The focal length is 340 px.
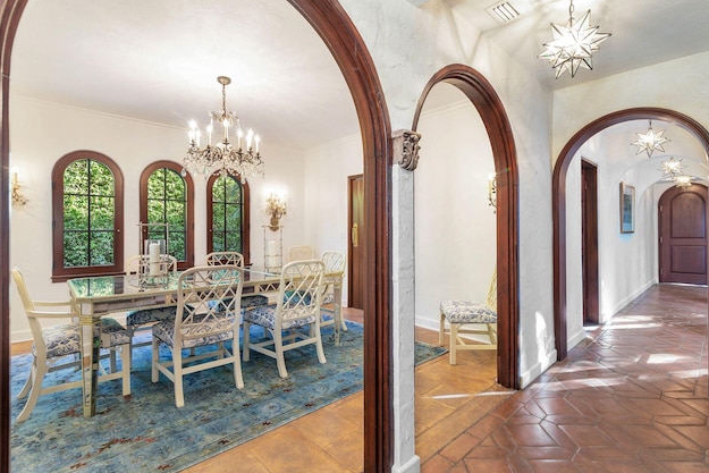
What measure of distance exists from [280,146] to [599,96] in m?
4.46

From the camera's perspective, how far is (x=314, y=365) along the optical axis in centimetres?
317

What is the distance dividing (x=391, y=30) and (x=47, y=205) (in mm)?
4404

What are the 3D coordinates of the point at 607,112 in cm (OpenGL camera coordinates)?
(227, 111, -306)

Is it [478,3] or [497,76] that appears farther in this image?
[497,76]

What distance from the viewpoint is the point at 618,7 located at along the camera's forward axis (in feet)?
7.00

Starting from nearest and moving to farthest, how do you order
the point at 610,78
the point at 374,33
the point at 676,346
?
the point at 374,33 < the point at 610,78 < the point at 676,346

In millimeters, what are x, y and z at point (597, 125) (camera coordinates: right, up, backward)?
(2182, 999, -3072)

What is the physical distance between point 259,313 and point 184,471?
60.0 inches

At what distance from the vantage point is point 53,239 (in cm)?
403

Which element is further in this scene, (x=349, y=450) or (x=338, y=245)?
(x=338, y=245)

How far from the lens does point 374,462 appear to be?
169 centimetres

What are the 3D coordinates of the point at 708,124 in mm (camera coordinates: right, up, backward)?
(2702, 857, -2605)

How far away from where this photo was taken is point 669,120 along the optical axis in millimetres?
2785

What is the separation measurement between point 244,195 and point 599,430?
505 cm

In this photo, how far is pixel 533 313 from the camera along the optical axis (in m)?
2.91

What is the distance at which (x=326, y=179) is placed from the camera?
5.89m

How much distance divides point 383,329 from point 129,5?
2.56m

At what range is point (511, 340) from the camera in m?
2.68

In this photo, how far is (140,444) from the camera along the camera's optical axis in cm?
200

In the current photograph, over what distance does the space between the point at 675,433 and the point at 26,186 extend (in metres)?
6.14

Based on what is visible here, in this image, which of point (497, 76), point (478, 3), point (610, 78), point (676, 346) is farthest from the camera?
point (676, 346)

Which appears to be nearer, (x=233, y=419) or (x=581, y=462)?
(x=581, y=462)
